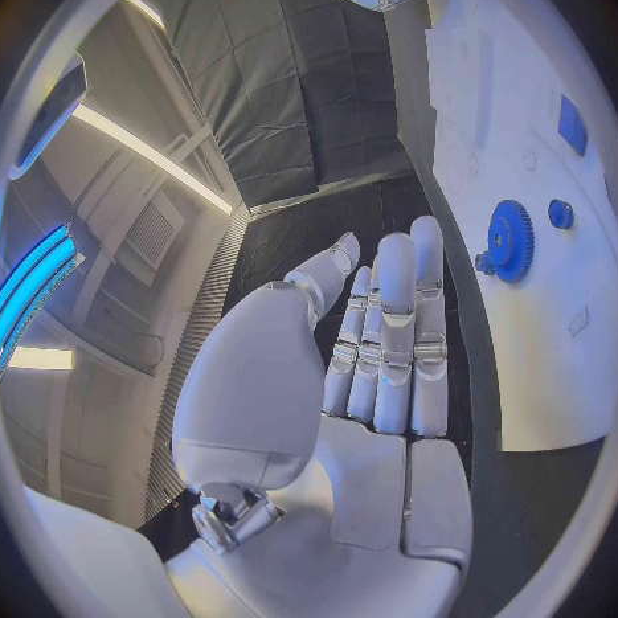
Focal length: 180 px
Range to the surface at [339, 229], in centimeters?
It's 98.4 cm away.
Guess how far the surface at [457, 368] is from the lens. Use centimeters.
Estimated at 51.7 cm.
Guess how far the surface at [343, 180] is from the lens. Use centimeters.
112.3 cm or so.
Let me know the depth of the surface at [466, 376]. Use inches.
Its depth is about 19.2 in.
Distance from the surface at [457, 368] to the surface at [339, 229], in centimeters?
The distance is about 80.4 cm.
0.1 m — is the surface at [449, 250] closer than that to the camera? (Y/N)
N.
